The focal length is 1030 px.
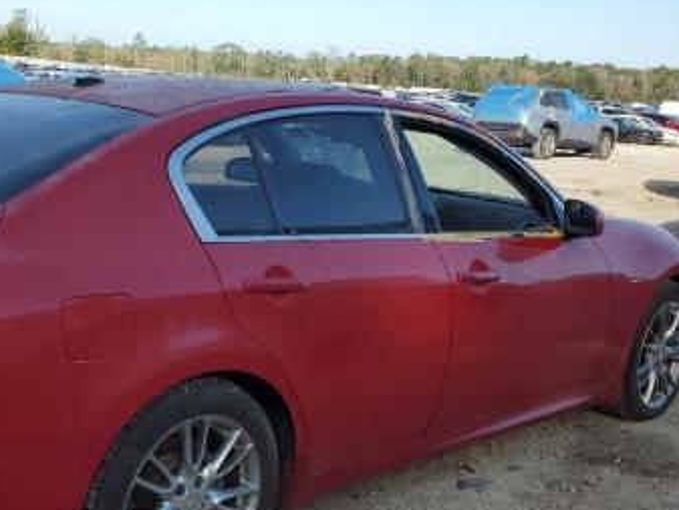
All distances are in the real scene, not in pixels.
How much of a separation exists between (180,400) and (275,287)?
1.56 feet

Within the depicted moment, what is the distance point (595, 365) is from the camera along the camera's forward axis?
4734mm

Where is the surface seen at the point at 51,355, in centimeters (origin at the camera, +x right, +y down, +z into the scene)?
(-72, 25, 251)

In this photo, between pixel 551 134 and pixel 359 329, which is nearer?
pixel 359 329

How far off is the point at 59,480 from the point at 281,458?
0.92m

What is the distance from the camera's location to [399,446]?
3.74m

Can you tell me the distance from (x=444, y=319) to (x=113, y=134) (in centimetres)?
138

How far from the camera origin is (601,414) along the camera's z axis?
212 inches

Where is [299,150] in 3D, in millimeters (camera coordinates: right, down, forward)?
(-137, -348, 3459)

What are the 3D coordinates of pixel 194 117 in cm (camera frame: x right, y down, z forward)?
(-45, -42, 317)

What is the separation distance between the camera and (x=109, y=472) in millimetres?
2699

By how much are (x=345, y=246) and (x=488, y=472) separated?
158cm

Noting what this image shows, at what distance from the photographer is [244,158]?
3280 millimetres

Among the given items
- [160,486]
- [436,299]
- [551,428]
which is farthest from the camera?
[551,428]

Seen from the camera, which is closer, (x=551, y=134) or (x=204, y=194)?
(x=204, y=194)

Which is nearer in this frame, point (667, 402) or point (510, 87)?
point (667, 402)

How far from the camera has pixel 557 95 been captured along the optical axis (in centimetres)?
2495

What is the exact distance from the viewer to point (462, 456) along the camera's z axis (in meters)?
4.64

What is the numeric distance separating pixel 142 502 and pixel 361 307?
969mm

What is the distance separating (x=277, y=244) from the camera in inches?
126

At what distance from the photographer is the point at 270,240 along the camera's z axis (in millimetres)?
3181

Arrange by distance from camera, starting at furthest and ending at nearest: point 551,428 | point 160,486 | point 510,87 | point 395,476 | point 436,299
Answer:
point 510,87 → point 551,428 → point 395,476 → point 436,299 → point 160,486

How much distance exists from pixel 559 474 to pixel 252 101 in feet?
7.32
